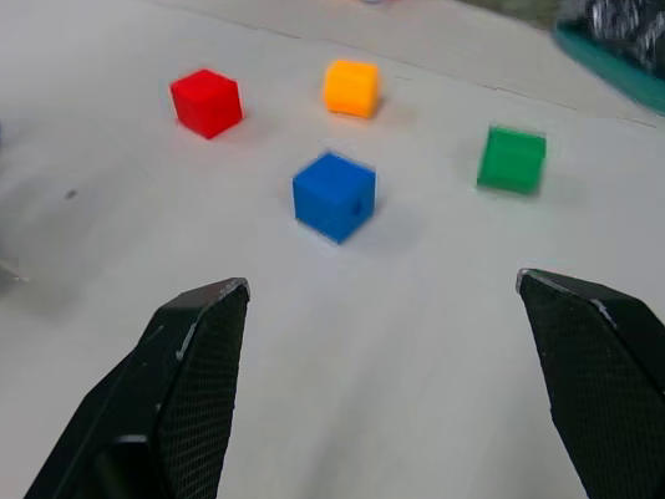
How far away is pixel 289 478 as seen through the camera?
15.8cm

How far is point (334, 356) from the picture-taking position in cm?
19.0

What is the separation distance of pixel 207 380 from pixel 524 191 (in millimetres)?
228

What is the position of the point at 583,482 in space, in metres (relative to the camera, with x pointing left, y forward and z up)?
(-0.041, 0.077, -0.038)

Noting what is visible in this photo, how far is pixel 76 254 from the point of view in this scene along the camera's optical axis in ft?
0.757

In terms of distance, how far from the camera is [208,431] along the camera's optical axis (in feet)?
0.241

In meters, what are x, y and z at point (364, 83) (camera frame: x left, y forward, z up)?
(-0.020, 0.305, 0.103)

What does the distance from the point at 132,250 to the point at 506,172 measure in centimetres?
19.2

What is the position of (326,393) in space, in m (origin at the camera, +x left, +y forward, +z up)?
(0.002, 0.179, -0.053)

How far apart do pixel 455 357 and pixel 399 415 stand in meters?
0.032

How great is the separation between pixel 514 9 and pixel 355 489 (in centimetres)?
42.5

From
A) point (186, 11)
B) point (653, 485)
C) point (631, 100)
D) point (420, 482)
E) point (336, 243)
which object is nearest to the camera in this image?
point (653, 485)

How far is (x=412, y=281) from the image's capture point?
21.6 cm

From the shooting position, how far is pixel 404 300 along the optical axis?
20.9cm

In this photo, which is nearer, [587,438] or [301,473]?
[587,438]

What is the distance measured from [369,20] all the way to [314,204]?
29.3 cm

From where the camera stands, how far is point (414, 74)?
1.231 feet

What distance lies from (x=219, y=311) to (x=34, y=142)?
287mm

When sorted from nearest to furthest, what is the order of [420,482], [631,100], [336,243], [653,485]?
[653,485] < [420,482] < [336,243] < [631,100]

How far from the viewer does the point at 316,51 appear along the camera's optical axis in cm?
39.9

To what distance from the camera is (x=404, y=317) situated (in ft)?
0.662

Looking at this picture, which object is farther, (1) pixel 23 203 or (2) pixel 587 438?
(1) pixel 23 203

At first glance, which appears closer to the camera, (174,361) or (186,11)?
(174,361)
